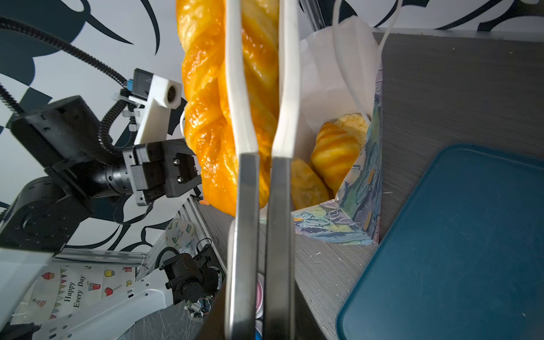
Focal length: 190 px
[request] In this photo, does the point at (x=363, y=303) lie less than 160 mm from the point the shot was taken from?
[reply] No
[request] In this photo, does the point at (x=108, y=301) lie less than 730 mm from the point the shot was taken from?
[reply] Yes
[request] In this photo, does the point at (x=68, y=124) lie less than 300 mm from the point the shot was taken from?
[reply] Yes
